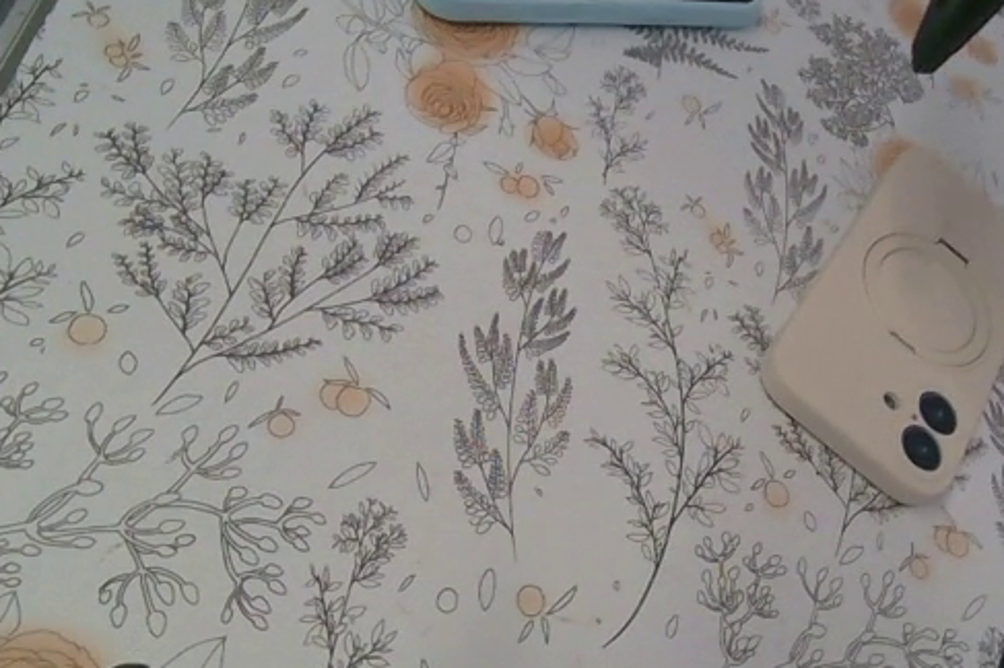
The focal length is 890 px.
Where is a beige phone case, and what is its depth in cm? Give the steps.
Location: (901, 328)
Opposite edges: (825, 266), (993, 378)
Size in the image = √((993 - 825)² + (378 - 266)²) = 202 px
Real size ≈ 7.8 cm
Distance = focal length · real size / size in the image = 890 · 7.8 / 202 = 34.4 cm
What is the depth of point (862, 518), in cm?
29.0
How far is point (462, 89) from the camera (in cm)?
30.9
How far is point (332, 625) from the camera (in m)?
0.22
